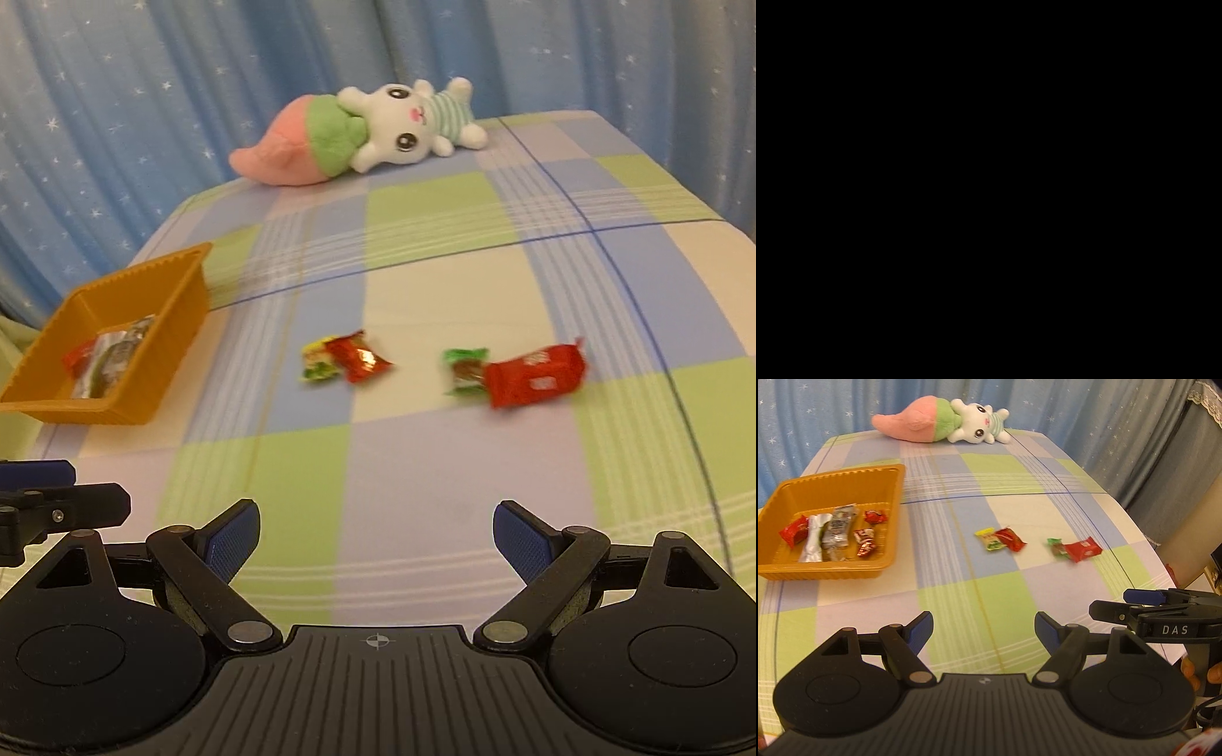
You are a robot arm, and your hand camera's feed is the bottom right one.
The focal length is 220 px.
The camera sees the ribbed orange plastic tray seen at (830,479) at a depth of 291 mm.
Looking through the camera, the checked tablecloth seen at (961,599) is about 275 mm away.
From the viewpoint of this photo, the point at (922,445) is 503 mm away.
